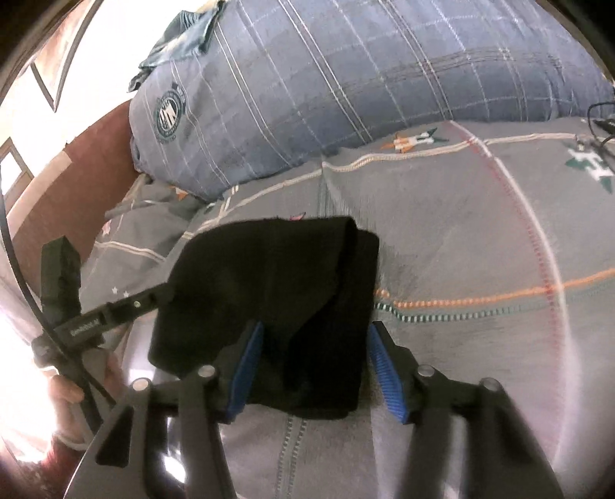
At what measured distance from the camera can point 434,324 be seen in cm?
12.9

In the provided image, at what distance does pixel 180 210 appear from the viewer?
53.0cm

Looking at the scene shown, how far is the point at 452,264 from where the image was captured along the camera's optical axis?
0.479 feet

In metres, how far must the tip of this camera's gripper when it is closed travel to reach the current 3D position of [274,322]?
0.027

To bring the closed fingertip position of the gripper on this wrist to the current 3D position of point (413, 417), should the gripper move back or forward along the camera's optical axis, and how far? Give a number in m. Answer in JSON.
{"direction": "back", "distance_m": 0.068}

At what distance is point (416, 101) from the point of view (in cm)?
29.7

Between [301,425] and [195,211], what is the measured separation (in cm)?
58.0

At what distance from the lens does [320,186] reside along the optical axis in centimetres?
30.1

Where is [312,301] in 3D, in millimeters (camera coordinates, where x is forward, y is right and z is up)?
(138, 0, -24)

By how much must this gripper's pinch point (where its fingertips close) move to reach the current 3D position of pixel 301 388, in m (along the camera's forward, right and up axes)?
(-0.010, -0.007, -0.036)

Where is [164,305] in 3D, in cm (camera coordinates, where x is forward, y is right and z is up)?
(19.4, -14.5, -4.3)

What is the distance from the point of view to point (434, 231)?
17.0cm

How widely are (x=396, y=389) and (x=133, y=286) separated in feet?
1.717

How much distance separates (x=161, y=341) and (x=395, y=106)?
46.3 centimetres

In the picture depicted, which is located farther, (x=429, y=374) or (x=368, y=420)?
(x=368, y=420)

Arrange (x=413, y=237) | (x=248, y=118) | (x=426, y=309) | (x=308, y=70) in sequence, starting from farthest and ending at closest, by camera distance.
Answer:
(x=248, y=118) > (x=308, y=70) > (x=413, y=237) > (x=426, y=309)

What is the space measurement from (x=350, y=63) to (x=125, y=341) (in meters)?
0.664

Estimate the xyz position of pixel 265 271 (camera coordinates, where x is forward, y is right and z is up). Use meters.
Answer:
(0.162, -0.033, -0.007)

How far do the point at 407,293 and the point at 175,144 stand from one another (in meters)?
0.636

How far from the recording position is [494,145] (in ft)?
0.624

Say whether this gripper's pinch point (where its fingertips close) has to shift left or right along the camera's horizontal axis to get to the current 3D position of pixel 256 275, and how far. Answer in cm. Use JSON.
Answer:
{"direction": "left", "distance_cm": 4.1}

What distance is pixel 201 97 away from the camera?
15.59 inches

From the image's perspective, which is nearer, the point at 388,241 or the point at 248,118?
the point at 388,241

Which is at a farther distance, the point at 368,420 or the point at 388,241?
the point at 388,241

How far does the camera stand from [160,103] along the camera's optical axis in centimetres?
42.7

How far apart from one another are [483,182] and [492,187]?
0.50 inches

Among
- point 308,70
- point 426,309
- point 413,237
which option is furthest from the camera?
point 308,70
